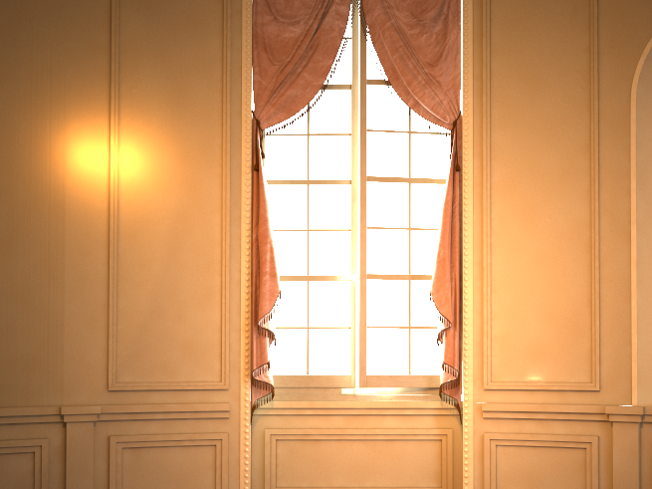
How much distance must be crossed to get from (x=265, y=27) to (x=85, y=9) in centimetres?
105

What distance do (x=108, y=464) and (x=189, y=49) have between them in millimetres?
2541

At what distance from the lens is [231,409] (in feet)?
17.7

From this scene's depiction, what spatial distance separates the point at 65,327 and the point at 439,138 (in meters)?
2.57

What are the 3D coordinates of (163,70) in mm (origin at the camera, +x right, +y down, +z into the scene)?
(-967, -1038, 5572)

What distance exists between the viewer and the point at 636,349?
192 inches

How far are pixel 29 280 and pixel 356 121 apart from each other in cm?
223

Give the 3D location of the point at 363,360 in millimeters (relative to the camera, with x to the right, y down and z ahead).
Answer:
(236, 724, 5514)

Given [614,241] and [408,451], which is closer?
[614,241]

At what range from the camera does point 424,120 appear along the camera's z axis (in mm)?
5762

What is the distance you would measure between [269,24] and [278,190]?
102 cm

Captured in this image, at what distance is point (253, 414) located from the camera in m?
5.66

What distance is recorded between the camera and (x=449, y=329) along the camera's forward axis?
17.4 feet

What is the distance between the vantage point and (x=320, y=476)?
18.3 ft

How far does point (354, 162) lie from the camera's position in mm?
5789

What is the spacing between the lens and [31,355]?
510 centimetres

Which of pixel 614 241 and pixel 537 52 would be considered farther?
pixel 537 52

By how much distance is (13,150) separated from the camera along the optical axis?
519 centimetres

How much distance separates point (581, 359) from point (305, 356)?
1755 mm

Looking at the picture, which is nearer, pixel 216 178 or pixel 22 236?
pixel 22 236

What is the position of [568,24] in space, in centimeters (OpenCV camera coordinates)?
(145, -131, 533)
